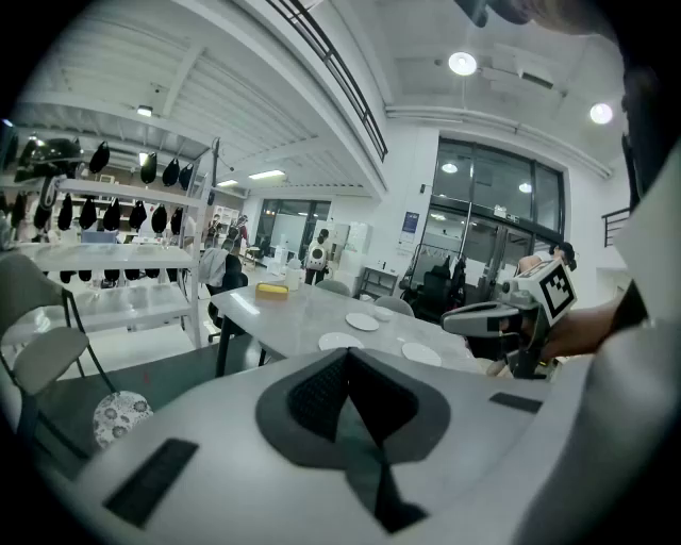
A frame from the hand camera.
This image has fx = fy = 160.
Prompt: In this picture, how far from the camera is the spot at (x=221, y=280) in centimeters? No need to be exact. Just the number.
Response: 108

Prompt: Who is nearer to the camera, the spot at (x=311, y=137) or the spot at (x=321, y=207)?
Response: spot at (x=311, y=137)

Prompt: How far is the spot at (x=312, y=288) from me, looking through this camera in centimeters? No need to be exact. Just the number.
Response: 107

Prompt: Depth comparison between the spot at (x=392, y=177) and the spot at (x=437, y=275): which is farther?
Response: spot at (x=392, y=177)

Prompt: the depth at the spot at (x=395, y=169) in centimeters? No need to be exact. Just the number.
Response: 350

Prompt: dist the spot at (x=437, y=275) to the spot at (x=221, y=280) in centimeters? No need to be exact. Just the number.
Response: 302

